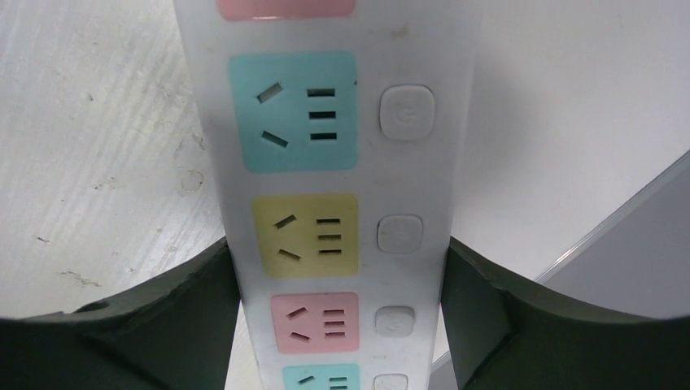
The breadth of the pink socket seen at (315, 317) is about 0.030 m.
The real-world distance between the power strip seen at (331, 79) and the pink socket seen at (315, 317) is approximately 0.082 m.
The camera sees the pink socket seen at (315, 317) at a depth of 0.126 m.
